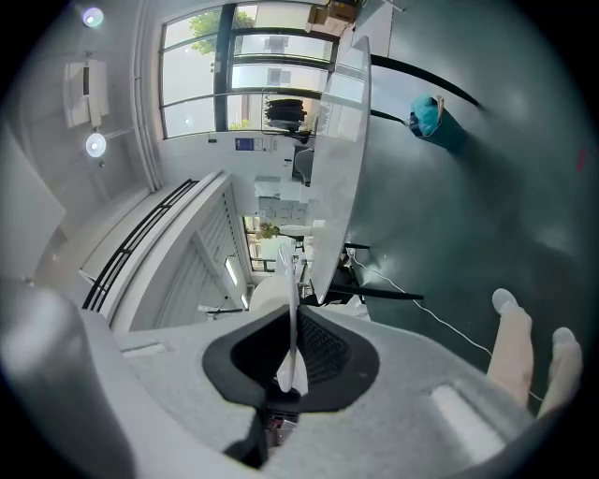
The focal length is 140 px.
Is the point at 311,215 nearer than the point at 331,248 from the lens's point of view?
No

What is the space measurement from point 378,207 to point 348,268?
0.839 m

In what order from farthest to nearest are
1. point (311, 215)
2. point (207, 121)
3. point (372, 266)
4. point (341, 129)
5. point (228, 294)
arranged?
point (228, 294) > point (207, 121) > point (372, 266) > point (311, 215) > point (341, 129)

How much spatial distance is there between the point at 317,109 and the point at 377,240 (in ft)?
10.847

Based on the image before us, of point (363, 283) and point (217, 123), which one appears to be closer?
point (363, 283)

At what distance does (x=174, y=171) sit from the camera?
308.2 cm

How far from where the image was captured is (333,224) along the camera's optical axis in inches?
21.30

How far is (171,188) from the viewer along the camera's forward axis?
3.141 m

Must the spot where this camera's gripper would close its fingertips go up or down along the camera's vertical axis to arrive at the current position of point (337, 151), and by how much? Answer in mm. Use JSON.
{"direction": "up", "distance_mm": 398}

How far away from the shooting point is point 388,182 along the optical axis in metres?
1.082

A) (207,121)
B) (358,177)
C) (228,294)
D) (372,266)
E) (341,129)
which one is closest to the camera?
(358,177)

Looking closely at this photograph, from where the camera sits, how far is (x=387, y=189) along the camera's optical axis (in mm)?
1102

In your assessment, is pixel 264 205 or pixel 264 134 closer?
pixel 264 134

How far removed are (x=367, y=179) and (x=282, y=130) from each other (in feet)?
8.383

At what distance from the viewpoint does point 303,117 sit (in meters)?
2.374

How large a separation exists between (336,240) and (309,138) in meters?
3.283

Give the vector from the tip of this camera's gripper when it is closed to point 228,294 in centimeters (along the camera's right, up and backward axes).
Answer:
(-203.6, -167.3, -377.9)

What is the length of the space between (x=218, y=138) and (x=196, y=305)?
378.6 centimetres

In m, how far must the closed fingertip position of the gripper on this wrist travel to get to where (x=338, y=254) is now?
0.409

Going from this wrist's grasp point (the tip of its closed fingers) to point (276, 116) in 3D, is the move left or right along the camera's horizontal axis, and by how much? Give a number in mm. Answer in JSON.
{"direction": "left", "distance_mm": 394}

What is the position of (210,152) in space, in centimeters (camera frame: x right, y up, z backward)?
(-215.2, 213.4, -290.3)

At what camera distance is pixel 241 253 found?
5.301m

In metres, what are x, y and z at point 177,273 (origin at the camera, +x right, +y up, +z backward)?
(-2.009, -0.615, -1.941)

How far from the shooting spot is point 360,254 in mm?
1551

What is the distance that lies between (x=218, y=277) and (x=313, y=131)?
165.43 inches

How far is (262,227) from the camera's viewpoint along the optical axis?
0.877 metres

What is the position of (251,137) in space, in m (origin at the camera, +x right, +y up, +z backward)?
(-1.038, 2.295, -2.796)
